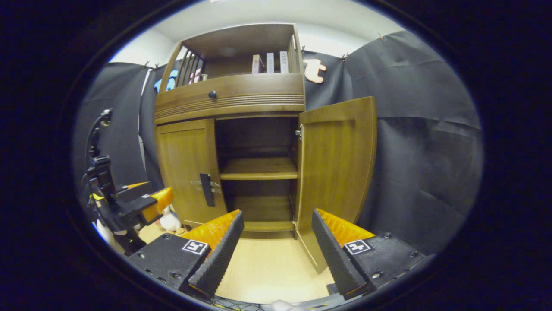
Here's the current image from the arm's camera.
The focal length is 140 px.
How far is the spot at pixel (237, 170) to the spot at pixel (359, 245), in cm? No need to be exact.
They're about 47 centimetres apart.
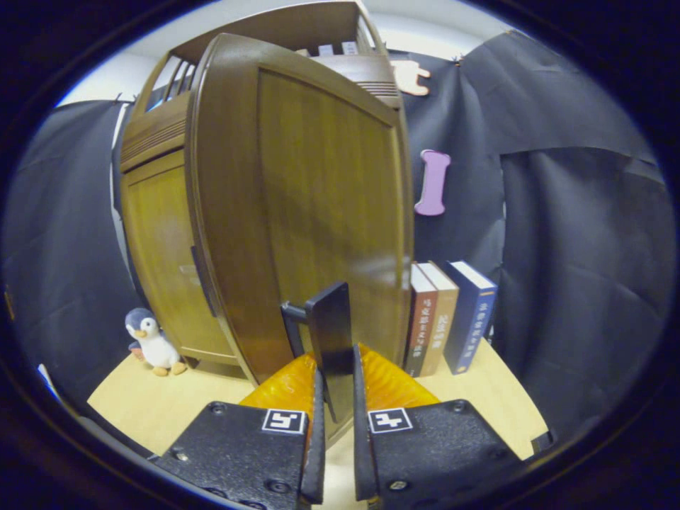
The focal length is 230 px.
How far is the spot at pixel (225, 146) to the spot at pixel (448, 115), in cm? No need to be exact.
They're about 105 centimetres apart.
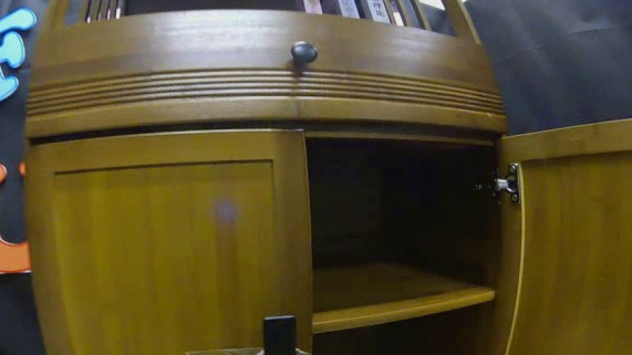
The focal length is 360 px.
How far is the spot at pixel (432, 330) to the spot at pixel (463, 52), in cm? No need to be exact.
They're about 49 centimetres apart.
